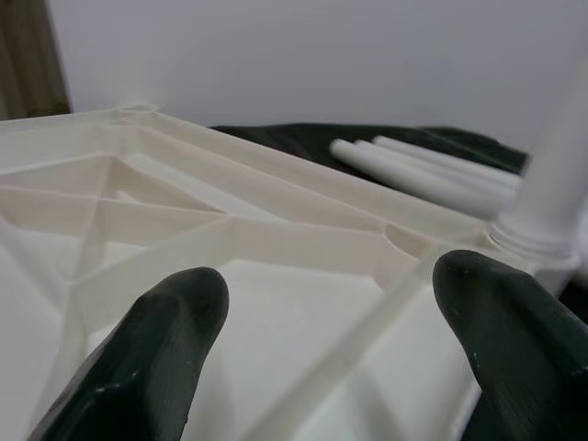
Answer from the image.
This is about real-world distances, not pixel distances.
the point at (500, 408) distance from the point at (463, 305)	1 inch
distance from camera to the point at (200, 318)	3 inches
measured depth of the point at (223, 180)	14 inches
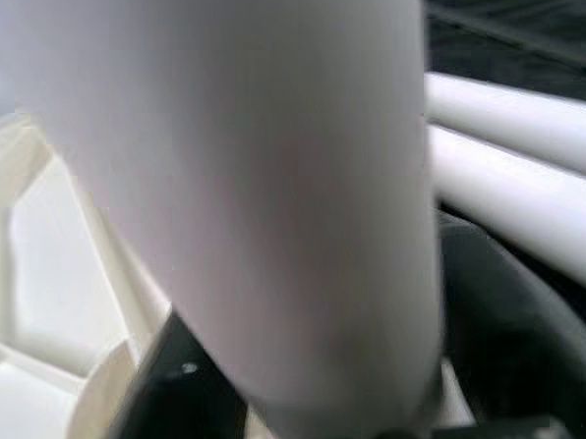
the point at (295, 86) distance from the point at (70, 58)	1 inch
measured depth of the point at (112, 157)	2 inches
